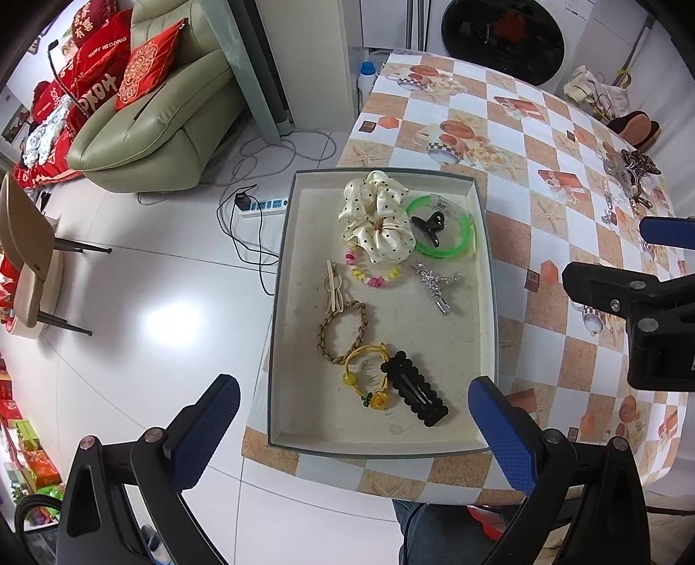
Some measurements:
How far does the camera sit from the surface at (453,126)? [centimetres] 35.4 cm
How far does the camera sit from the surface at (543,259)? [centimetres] 28.4 cm
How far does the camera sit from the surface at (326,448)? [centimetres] 22.3 cm
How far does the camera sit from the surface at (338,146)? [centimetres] 107.2 cm
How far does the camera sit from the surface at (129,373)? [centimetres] 87.7 cm
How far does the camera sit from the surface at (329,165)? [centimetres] 104.6 cm
